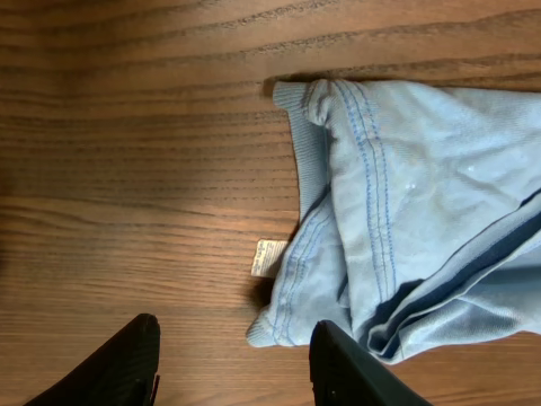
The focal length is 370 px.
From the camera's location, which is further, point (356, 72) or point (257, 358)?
point (257, 358)

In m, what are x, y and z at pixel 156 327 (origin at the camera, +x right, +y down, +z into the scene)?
(-0.030, 0.032, 0.092)

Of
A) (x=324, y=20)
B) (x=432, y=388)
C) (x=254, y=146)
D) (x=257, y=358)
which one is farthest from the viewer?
(x=432, y=388)

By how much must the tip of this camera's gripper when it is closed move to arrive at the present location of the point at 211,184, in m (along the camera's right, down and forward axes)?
(-0.020, -0.043, 0.087)

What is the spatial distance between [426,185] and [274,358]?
0.156 metres

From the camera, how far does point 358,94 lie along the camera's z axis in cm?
17.1

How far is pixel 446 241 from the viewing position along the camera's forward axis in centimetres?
22.3

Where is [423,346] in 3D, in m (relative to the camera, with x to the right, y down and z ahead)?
(0.101, 0.096, 0.253)

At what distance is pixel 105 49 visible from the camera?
141 millimetres

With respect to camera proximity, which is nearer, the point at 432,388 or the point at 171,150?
the point at 171,150

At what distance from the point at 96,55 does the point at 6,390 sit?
0.235m

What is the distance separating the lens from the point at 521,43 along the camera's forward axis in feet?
0.571

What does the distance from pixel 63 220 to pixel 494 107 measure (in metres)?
0.220

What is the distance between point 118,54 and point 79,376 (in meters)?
0.127

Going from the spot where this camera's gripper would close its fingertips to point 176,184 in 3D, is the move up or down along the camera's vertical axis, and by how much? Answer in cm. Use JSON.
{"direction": "up", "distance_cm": 4.3}

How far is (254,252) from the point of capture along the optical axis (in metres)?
0.208

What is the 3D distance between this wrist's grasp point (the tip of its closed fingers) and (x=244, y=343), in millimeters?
165

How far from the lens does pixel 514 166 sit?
20.9cm

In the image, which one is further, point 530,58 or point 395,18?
point 530,58

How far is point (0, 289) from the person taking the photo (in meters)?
0.190

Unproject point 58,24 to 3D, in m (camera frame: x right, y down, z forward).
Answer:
(-0.082, -0.069, 0.134)

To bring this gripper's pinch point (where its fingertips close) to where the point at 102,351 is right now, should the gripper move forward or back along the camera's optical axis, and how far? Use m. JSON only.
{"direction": "back", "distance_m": 0.027}

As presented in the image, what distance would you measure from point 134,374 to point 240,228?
0.421 feet

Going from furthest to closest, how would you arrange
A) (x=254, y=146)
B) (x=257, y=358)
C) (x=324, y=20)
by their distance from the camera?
(x=257, y=358) → (x=254, y=146) → (x=324, y=20)

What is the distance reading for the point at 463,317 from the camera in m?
0.252

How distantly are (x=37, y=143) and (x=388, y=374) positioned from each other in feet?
0.535

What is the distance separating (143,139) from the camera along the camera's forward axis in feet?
0.535
